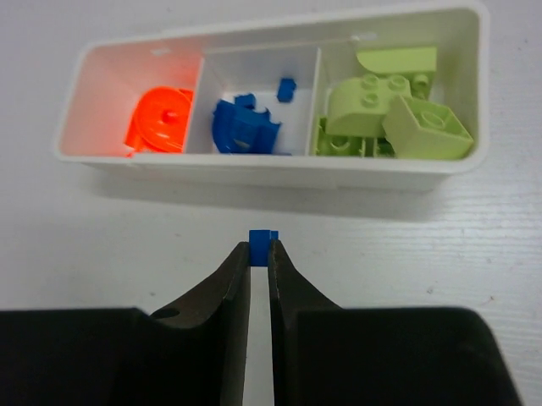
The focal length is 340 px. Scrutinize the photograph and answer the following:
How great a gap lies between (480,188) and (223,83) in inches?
7.95

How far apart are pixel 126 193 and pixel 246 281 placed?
22.8 centimetres

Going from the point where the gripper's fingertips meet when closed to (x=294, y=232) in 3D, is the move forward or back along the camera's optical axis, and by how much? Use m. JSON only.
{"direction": "forward", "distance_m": 0.087}

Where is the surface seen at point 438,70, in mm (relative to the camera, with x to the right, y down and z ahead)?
(106, -86, 212)

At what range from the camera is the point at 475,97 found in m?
0.163

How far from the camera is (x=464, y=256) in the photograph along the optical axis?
20.1 cm

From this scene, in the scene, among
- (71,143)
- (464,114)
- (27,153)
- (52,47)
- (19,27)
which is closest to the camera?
(464,114)

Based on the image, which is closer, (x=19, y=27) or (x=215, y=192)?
(x=215, y=192)

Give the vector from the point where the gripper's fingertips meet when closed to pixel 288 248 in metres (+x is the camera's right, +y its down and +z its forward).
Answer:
(0.016, 0.011, 0.086)

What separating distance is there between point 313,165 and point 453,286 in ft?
0.373

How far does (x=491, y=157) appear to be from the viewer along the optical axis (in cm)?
21.0

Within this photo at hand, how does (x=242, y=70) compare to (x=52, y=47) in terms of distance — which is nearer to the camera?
(x=242, y=70)

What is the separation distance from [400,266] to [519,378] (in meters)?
0.082

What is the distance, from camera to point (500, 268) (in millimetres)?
195

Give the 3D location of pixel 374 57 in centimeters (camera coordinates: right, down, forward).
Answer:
(6.4, -9.3, 20.8)

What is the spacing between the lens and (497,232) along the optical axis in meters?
0.199

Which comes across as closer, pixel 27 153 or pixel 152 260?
pixel 152 260

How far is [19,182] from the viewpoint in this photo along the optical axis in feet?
1.093

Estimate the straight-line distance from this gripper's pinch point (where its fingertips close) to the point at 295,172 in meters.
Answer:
0.070

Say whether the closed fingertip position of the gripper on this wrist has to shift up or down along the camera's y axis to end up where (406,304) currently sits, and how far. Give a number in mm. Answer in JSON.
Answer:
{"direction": "down", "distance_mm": 42}

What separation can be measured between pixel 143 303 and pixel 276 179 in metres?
0.143

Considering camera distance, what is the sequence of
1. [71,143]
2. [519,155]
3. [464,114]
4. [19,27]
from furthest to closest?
[19,27] > [71,143] > [519,155] > [464,114]

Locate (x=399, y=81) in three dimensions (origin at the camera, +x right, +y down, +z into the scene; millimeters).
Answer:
(75, -74, 197)

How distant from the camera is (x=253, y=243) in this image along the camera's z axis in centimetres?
13.8

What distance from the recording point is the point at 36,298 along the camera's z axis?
291 millimetres

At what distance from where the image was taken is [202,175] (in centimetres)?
24.6

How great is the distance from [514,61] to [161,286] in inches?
11.62
